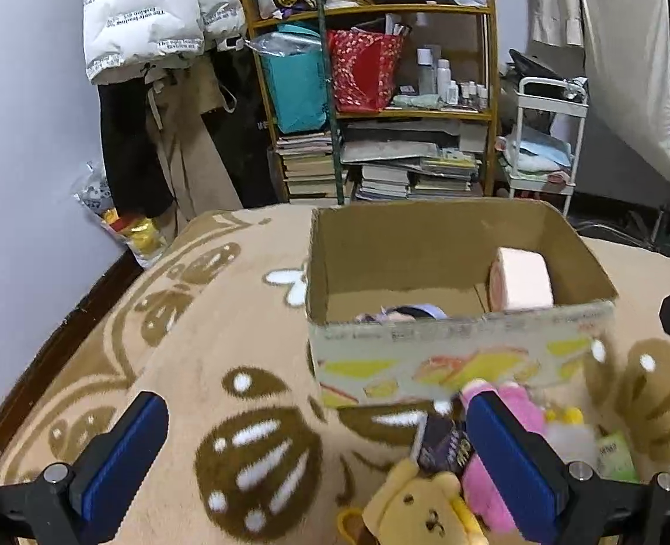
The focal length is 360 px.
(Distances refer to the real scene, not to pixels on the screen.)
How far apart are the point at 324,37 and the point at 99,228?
37.55 inches

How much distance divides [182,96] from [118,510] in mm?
1106

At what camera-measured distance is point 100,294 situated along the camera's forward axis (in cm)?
109.2

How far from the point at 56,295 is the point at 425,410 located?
1.18 m

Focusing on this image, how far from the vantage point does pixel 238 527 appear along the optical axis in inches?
8.60

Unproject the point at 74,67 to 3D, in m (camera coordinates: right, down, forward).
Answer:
(-0.849, -0.702, 0.815)

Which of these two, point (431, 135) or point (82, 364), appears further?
point (431, 135)

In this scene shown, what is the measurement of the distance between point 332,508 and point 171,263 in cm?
43.4

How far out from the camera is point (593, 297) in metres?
0.25

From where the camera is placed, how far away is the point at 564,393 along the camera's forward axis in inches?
10.83

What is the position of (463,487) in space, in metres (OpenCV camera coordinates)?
(0.089, 0.144, 0.202)

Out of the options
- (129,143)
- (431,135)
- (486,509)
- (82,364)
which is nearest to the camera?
(486,509)

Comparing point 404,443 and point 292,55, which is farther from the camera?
point 292,55

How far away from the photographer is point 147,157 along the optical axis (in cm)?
92.6

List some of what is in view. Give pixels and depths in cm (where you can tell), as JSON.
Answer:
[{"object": "pale pink cushion block", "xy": [524, 284], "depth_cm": 31.0}, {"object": "yellow bear plush", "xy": [425, 540], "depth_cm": 16.6}, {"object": "green packet", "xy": [614, 453]}, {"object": "dark packet", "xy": [442, 445], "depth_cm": 23.5}, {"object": "dark-haired doll", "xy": [404, 312]}, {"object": "cardboard box", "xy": [457, 353], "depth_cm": 24.0}]

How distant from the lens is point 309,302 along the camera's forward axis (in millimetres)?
231

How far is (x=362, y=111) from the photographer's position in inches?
38.31

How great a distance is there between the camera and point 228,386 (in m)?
0.31
